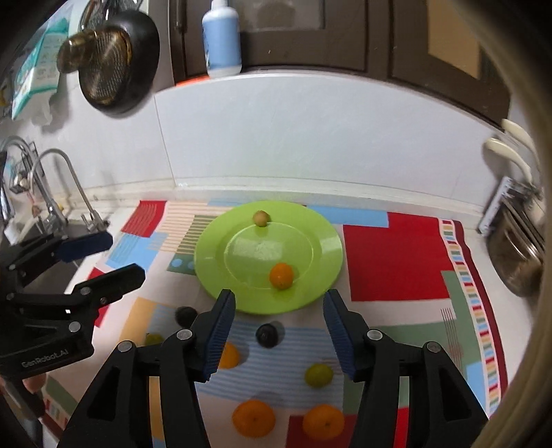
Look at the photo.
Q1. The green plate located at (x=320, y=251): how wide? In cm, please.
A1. ~21.4 cm

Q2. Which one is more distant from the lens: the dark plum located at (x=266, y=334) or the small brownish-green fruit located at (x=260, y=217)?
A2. The small brownish-green fruit

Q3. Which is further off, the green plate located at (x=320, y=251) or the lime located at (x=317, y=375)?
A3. The green plate

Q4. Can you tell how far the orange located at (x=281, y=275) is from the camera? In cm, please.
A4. ~25.6 cm

